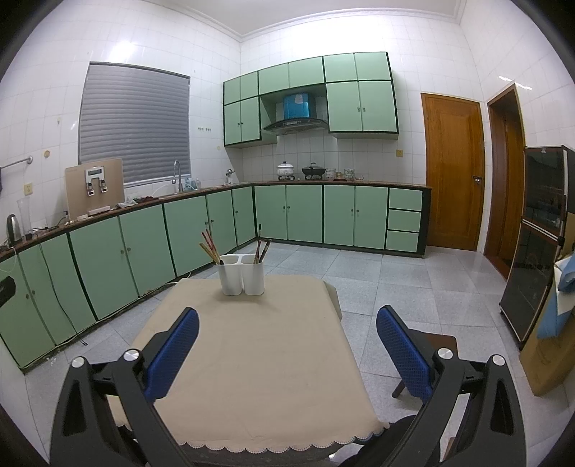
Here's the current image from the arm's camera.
(1) Please tell me the depth of pixel <284, 159> as seen from the camera. [metres] No need to be exact. Tell me briefly.
Solution: Depth: 3.1 m.
(2) Camera-to-pixel <181, 228> range in metres? No need to be exact. Tell me briefly.
Solution: Somewhere near 1.9 m.
(3) the depth at pixel <350, 310> in metres? No need to be exact. Tell me briefly.
Solution: About 1.4 m.
(4) Which is farther from the spot the photo was taken from, pixel <265, 417> or pixel <187, 239>? Tell me briefly.
Solution: I'd go with pixel <187, 239>.
